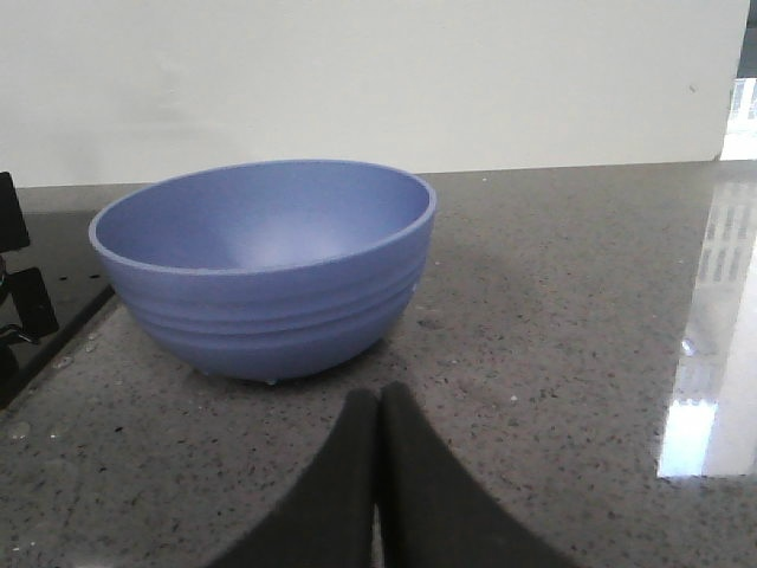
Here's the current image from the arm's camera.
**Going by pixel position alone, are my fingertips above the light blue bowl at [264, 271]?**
no

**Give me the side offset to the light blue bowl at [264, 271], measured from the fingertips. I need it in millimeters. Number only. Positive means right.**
-39

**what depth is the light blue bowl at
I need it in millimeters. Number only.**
191

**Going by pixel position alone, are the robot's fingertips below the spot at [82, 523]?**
no

